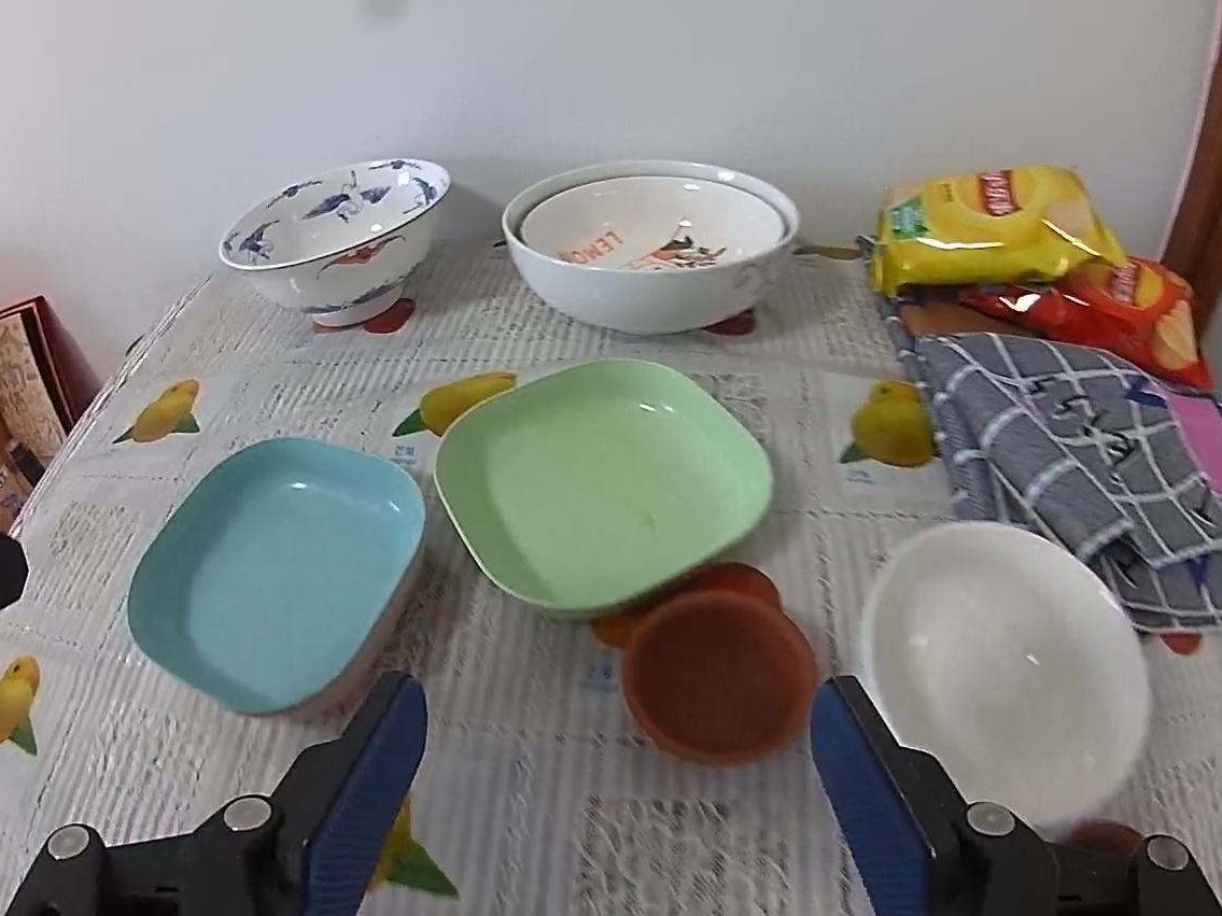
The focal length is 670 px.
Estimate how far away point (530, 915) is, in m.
0.204
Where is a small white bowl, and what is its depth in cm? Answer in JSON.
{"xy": [997, 656], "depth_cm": 23.6}
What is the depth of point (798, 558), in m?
0.301
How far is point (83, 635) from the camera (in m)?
0.276
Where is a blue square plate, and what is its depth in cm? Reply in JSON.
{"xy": [280, 568], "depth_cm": 29.4}
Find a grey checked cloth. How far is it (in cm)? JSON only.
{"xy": [1147, 524], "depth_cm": 26.6}
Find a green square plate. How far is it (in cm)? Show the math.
Position in the image: (597, 481)
Endpoints: (468, 546), (730, 415)
Size in pixels = √((730 - 468)² + (546 - 415)²) = 293 px
True size ≈ 14.4 cm
Depth = focal length · true size / size in pixels = 670 · 14.4 / 293 = 32.9 cm
